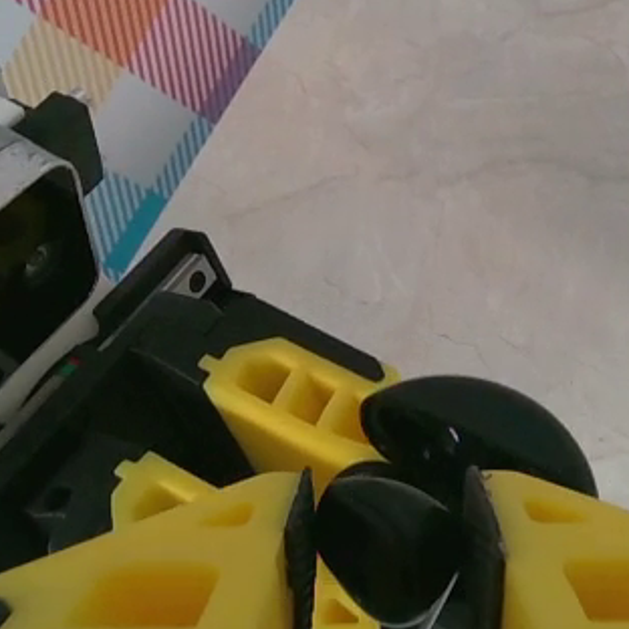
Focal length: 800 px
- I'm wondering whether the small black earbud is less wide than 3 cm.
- Yes.
